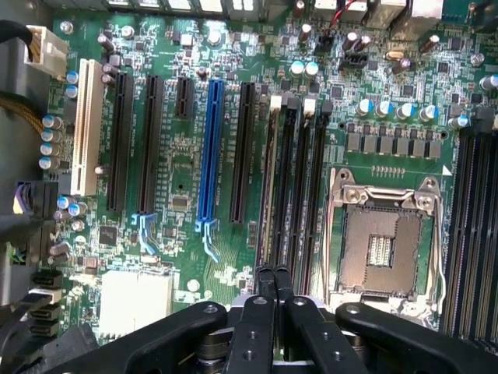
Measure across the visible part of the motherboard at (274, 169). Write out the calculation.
True size ≈ 27.6 cm
Endpoints: (45, 177), (457, 163)
Apparent size = √((457 − 45)² + (177 − 163)²) = 412 px
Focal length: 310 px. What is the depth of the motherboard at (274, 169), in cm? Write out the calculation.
Depth = focal length × true size / apparent size = 310 × 27.6 / 412 = 20.8 cm
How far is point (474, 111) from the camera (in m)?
0.197
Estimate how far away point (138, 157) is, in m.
0.206
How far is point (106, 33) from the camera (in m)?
0.204
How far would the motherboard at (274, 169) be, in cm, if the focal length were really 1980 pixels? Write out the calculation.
Depth = focal length × true size / apparent size = 1980 × 27.6 / 412 = 132.6 cm
